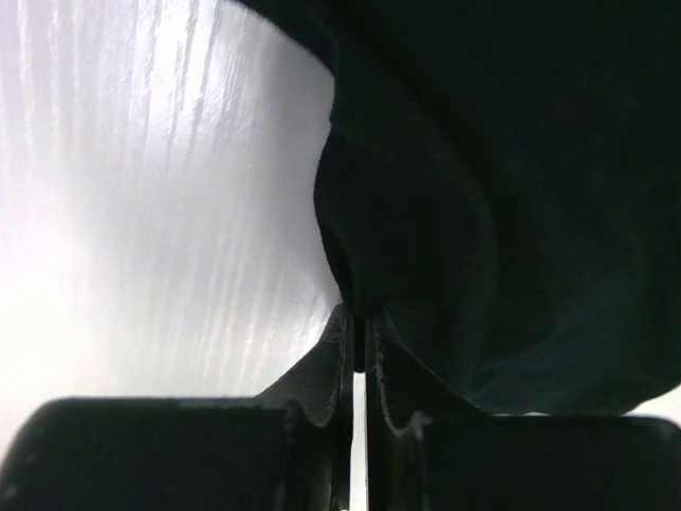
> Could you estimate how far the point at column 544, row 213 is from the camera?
130 millimetres
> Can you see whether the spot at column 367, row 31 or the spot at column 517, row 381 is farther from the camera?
the spot at column 517, row 381
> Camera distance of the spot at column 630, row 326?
155 millimetres
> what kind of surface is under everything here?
Shiny white surface
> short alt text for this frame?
Gripper at dark fabric's edge
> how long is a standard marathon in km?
A standard marathon is about 42.2 km long.
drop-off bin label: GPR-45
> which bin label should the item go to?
GPR-45
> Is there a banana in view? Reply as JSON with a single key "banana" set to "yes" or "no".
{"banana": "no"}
